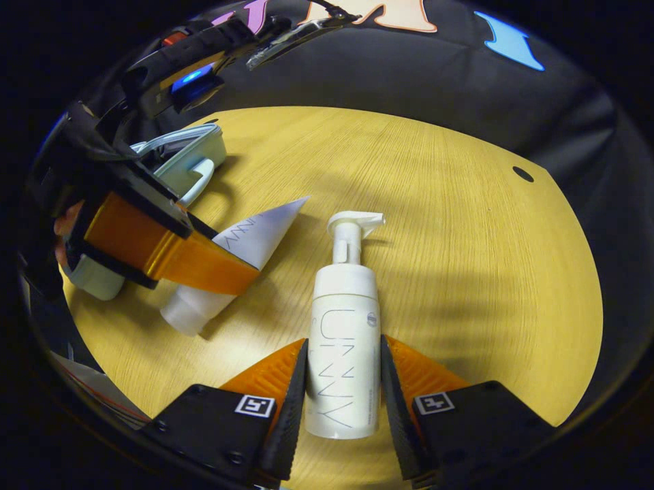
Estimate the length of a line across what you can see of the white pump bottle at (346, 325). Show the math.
Real size ≈ 4.2 cm
Edges: (310, 324), (380, 327)
Apparent size = √((380 − 310)² + (327 − 324)²) = 70 px
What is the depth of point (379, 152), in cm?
31.3
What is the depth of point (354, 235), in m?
0.164
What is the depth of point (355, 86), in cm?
44.1
